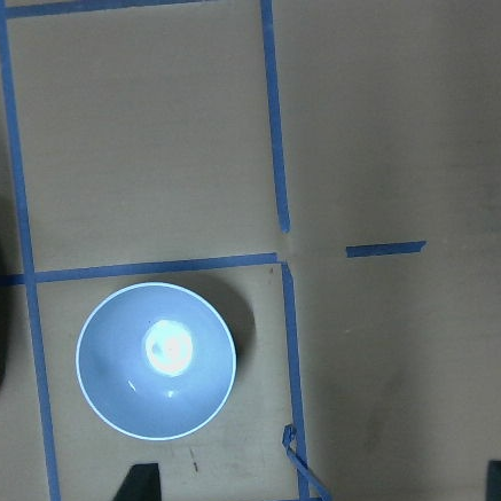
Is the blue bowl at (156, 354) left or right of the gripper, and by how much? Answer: left by 13.4 centimetres
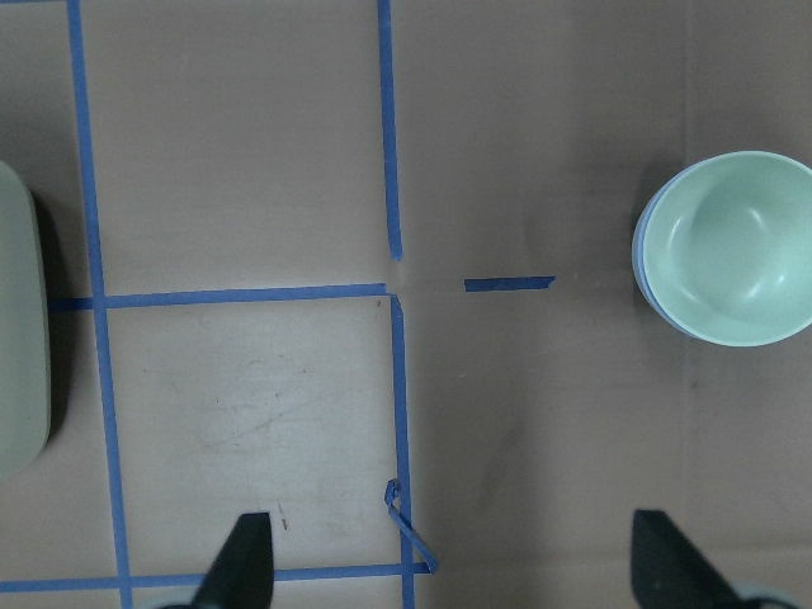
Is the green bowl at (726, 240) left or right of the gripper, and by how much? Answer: right by 24.1 centimetres
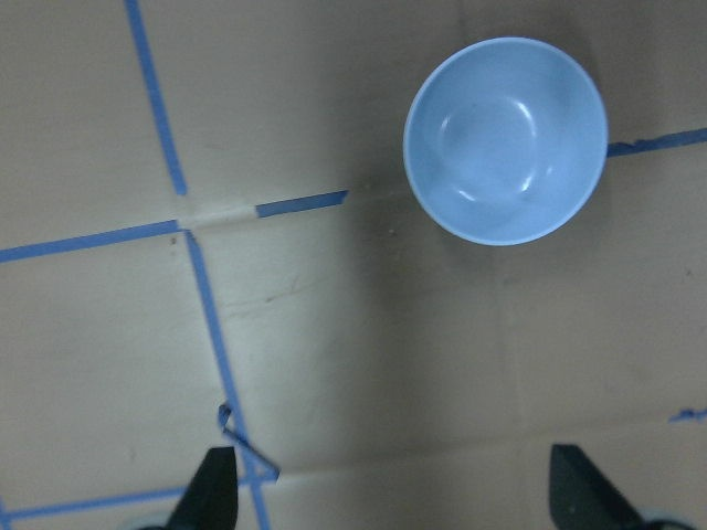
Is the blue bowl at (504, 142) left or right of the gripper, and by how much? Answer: right by 10.0 centimetres
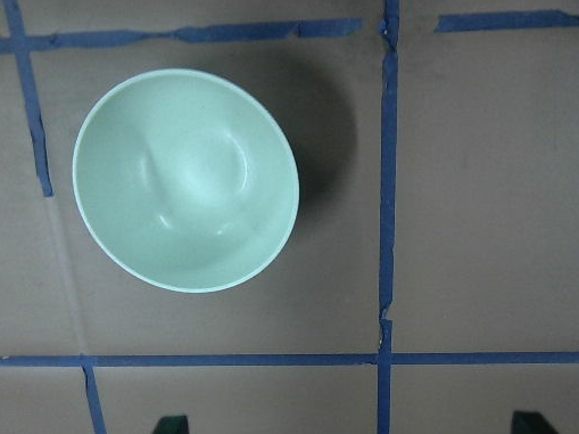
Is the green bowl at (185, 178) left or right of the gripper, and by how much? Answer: left by 9.7 centimetres
